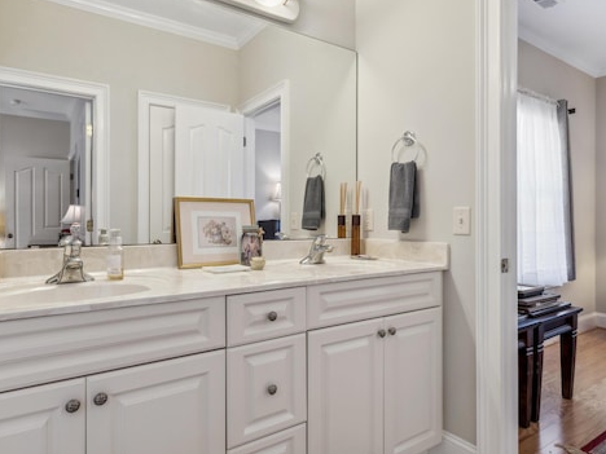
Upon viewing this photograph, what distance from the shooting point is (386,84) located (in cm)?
214

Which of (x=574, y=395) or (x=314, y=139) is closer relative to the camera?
(x=314, y=139)

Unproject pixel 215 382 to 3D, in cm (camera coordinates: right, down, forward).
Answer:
(-26, 46, 116)

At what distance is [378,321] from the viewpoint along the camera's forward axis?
5.25 ft

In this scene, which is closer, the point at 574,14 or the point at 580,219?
the point at 574,14

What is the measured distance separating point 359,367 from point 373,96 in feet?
4.70

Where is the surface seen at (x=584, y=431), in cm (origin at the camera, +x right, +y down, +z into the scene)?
(146, 107, 225)

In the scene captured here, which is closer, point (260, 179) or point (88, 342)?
point (88, 342)

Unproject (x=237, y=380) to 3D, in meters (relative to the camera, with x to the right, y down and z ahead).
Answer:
(-0.20, 0.47, 1.21)

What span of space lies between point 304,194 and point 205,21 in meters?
0.98

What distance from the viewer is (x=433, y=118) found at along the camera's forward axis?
1908 millimetres

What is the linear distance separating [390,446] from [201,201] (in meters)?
1.29

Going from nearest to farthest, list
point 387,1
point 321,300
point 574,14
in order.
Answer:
1. point 321,300
2. point 387,1
3. point 574,14

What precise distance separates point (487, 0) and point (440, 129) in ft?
1.76

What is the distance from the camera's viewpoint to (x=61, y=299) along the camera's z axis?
46.1 inches

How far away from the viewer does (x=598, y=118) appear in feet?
14.4

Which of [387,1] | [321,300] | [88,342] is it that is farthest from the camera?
[387,1]

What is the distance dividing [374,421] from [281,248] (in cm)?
88

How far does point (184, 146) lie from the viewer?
1735mm

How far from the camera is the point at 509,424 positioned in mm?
1707

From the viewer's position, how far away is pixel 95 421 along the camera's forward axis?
3.13 feet

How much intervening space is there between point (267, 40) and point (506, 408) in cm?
197

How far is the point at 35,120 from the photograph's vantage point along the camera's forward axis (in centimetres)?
138
